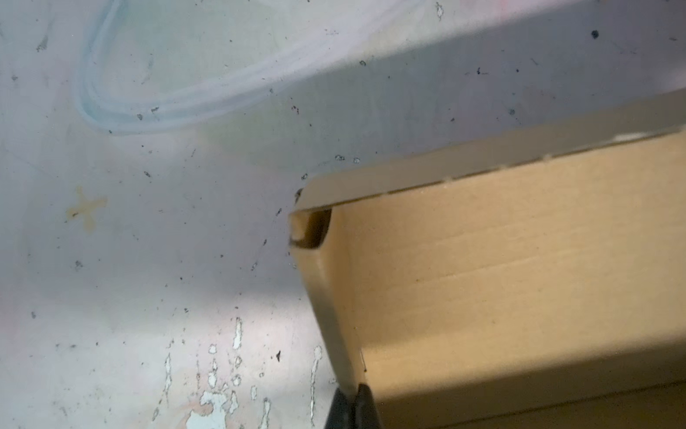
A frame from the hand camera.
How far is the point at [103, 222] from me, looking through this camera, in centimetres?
17.0 centimetres
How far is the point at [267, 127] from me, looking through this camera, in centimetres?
16.6 centimetres
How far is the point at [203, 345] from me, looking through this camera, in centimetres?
16.6 centimetres
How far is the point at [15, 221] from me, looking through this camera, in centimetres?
17.3 centimetres
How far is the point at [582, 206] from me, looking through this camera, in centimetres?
11.5 centimetres
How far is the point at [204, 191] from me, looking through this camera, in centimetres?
16.7 centimetres
